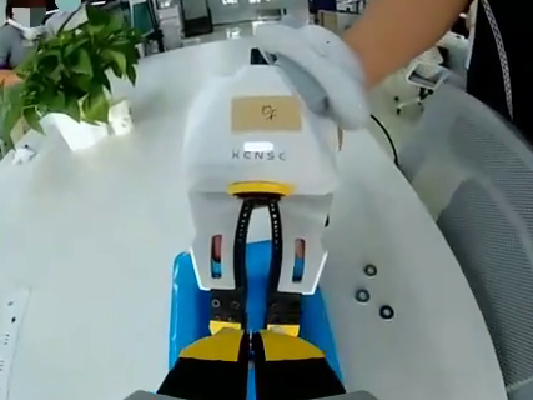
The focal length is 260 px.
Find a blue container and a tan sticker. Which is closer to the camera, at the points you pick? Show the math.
Blue container: at (190, 310), depth ≈ 22.2 cm
Tan sticker: at (254, 114), depth ≈ 9.0 cm
Comparison: 9.0 < 22.2
Answer: tan sticker
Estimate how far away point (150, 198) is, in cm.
37.6
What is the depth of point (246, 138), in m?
0.089
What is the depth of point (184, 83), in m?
0.782
